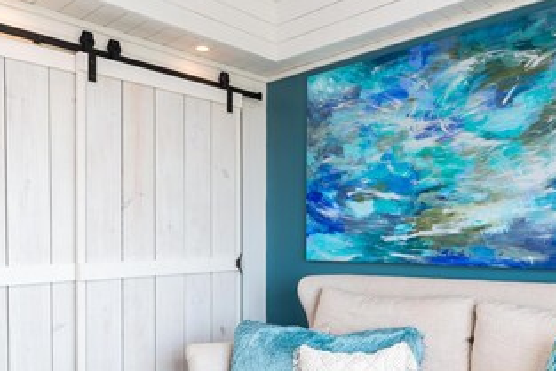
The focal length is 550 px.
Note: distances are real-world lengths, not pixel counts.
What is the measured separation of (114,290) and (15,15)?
1.50 meters

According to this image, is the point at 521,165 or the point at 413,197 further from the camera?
the point at 413,197

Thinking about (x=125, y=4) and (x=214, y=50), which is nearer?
(x=125, y=4)

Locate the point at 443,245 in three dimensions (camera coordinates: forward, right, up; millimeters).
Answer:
(2856, 889, -324)

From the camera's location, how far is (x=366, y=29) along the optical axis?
10.2 feet

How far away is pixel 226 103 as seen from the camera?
3.84 meters

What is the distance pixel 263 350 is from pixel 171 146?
1.50 m

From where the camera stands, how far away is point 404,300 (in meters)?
2.62

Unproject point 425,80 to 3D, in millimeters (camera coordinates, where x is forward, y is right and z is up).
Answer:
(3006, 822, 576)

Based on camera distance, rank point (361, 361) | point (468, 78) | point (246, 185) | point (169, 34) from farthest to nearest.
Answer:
point (246, 185) → point (169, 34) → point (468, 78) → point (361, 361)

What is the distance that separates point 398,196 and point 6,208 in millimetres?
2006

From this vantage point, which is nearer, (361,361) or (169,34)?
(361,361)

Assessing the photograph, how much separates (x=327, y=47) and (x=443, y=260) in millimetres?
1454

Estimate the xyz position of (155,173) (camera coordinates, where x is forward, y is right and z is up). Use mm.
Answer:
(3433, -712, 67)

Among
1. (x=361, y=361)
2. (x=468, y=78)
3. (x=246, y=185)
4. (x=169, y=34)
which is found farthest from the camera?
(x=246, y=185)

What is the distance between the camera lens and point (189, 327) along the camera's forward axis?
3.55 metres

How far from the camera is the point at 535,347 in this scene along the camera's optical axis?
6.72 ft

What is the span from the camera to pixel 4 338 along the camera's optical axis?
2828 mm

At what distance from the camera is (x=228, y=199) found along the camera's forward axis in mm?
3812

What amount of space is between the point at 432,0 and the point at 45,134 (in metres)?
2.10

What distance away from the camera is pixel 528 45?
8.44ft

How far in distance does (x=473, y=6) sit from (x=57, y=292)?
2597mm

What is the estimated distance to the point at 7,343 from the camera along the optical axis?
9.31 ft
